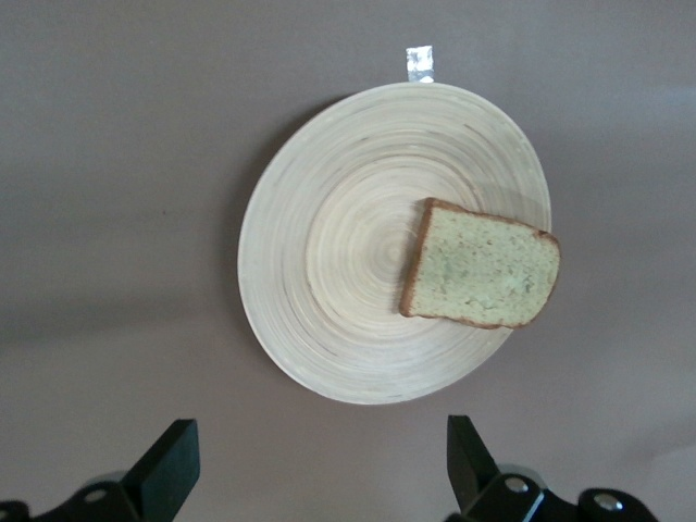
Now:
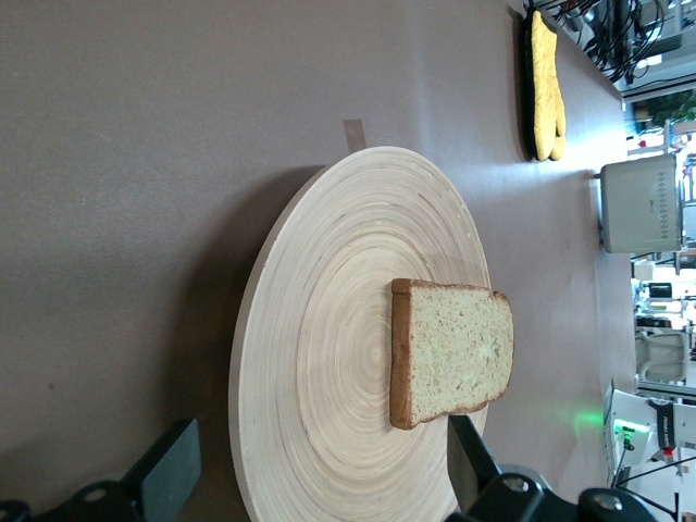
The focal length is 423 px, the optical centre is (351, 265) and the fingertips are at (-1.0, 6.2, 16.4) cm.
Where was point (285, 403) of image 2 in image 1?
[291, 262]
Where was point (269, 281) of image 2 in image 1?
[275, 180]
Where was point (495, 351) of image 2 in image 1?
[525, 287]
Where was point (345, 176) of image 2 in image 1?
[363, 107]
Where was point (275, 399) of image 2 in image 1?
[281, 256]
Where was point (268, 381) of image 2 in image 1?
[274, 242]
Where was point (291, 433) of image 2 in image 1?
[294, 281]
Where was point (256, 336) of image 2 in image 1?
[261, 212]
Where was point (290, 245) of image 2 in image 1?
[300, 157]
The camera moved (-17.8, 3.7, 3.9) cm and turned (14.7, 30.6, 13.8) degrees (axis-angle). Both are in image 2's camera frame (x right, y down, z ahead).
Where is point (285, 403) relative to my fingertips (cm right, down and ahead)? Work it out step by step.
In image 1: (291, 262)
Lens distortion: small
With the camera's turn undone = (291, 262) rotated by (-14.7, -30.6, -13.8) degrees = (22, 442)
Disparity in x = 22 - 285 = -263 px
Pixels from centre = 22 - 351 = -329 px
Depth = (focal length × move right - pixels from centre × move ahead) / disparity = (423 × (-17.8) - (-329) × 3.9) / (-263) = (-7529.4 - (-1283.1)) / (-263) = -6246.3 / (-263) = 23.8 cm
Right of the camera = (x - centre x) × depth / focal length = (285 - 351) × 23.8 / 423 = -3.7 cm
Down from the camera = (y - centre y) × depth / focal length = (403 - 265) × 23.8 / 423 = 7.8 cm
Offset = (right, down, depth) - fingertips = (-3.7, 7.8, 23.8) - (-1.0, 6.2, 16.4) = (-2.7, 1.6, 7.4) cm
Would the fingertips close on that exact spot? no
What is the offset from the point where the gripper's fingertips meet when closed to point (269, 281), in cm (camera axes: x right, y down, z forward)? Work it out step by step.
In image 1: (275, 180)
Lens distortion: small
With the camera's turn undone = (275, 180) rotated by (-14.7, -30.6, -13.8) degrees = (-20, 342)
Disparity in x = -20 - 269 = -289 px
Pixels from centre = -20 - 351 = -371 px
Depth = (focal length × move right - pixels from centre × move ahead) / disparity = (423 × (-17.8) - (-371) × 3.9) / (-289) = (-7529.4 - (-1446.9)) / (-289) = -6082.5 / (-289) = 21.0 cm
Right of the camera = (x - centre x) × depth / focal length = (269 - 351) × 21.0 / 423 = -4.1 cm
Down from the camera = (y - centre y) × depth / focal length = (281 - 265) × 21.0 / 423 = 0.8 cm
Offset = (right, down, depth) - fingertips = (-4.1, 0.8, 21.0) - (-1.0, 6.2, 16.4) = (-3.1, -5.4, 4.6) cm
Would the fingertips close on that exact spot? no
